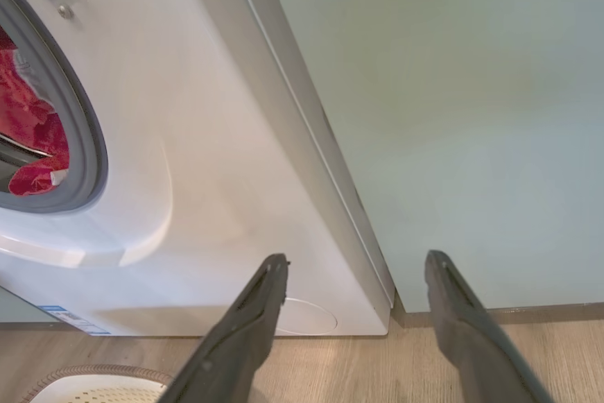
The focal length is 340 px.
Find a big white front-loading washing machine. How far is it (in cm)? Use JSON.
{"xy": [208, 166], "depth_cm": 25.5}
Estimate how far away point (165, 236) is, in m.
0.338
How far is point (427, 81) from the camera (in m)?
0.195
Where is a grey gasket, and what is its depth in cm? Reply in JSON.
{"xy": [91, 158], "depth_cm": 29.3}
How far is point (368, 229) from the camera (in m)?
0.314
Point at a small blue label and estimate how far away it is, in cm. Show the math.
Position in the image: (73, 318)
Edges: (44, 305), (102, 336)
Size in pixels = √((102 - 44)² + (336 - 305)²) = 66 px
Physical size ≈ 12.0 cm
Distance = focal length · physical size / size in pixels = 340 · 12.0 / 66 = 61.8 cm
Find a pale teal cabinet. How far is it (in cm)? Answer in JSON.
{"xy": [533, 131], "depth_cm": 21.0}
